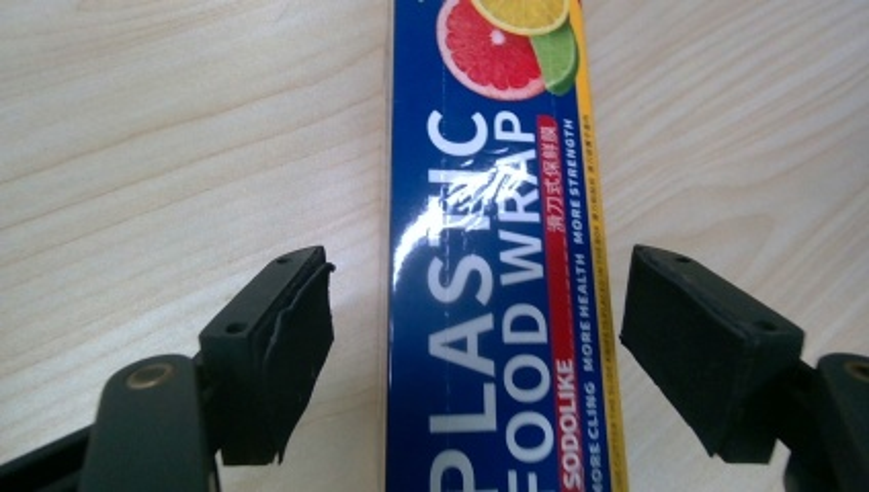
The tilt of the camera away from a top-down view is 16°.
